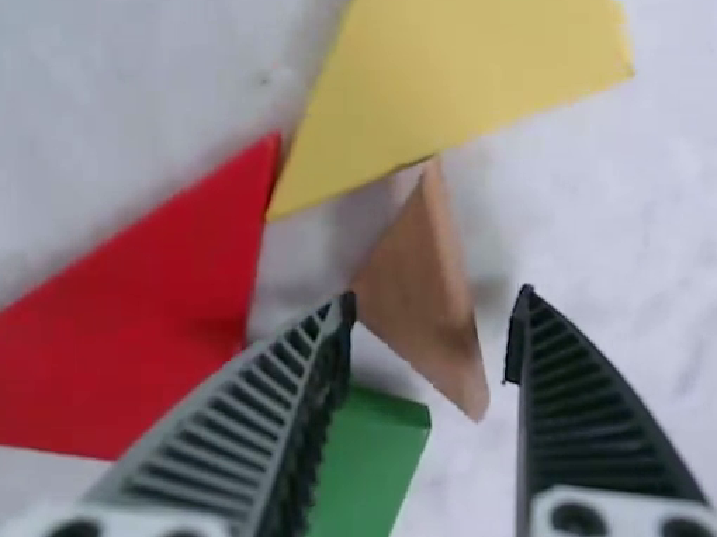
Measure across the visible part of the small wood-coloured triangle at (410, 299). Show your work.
True size ≈ 2.1 cm
Edges: (358, 311), (466, 288)
Size in pixels = √((466 - 358)² + (311 - 288)²) = 110 px
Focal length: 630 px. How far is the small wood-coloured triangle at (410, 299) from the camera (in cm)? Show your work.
Depth = focal length × true size / size in pixels = 630 × 2.1 / 110 = 12.0 cm
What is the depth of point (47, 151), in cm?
10.9
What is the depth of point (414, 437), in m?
0.120
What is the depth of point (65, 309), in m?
0.107
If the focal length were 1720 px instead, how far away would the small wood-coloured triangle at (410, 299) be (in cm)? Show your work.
Depth = focal length × true size / size in pixels = 1720 × 2.1 / 110 = 32.8 cm
